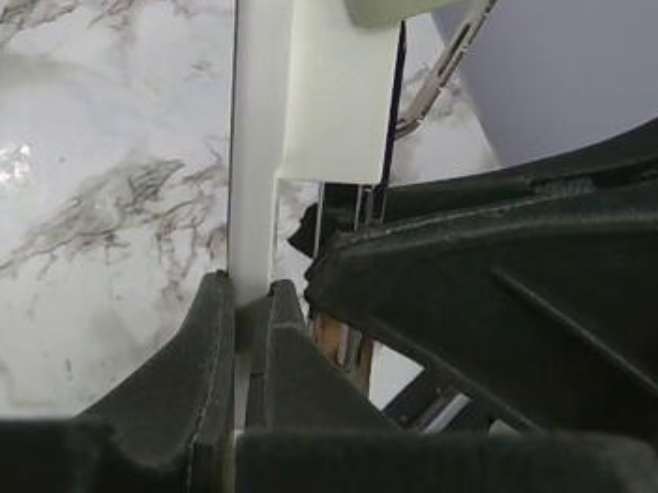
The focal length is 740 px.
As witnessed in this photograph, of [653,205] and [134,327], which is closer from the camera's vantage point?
[653,205]

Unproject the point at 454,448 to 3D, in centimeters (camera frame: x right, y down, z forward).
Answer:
(0.6, 0.9, 3.4)

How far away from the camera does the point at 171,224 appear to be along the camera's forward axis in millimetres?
422

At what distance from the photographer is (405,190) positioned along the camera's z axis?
0.158 m

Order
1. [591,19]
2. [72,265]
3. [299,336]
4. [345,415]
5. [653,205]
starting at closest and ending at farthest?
[345,415] < [299,336] < [653,205] < [72,265] < [591,19]

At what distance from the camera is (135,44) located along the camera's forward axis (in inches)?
16.71

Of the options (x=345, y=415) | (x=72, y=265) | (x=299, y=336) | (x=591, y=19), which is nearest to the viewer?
(x=345, y=415)

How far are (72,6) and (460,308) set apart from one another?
337 millimetres

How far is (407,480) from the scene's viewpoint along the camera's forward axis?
0.033 meters

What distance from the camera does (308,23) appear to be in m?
0.120

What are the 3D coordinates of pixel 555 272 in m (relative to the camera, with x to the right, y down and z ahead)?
(0.045, 0.005, 0.149)

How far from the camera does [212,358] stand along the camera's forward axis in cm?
10.0

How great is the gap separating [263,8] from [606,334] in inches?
3.76

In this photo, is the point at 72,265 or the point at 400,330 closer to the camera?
the point at 400,330

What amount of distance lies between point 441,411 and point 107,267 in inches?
10.86

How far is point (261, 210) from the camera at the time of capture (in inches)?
5.20

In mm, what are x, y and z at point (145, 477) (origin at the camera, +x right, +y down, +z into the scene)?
(-11, 13, 43)

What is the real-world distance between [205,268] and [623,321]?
309mm

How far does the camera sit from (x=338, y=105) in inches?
4.98

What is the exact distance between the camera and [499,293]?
150 millimetres

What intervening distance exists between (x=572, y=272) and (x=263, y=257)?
62mm

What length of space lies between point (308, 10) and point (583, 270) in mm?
75

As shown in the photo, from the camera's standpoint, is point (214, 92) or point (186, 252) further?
point (214, 92)
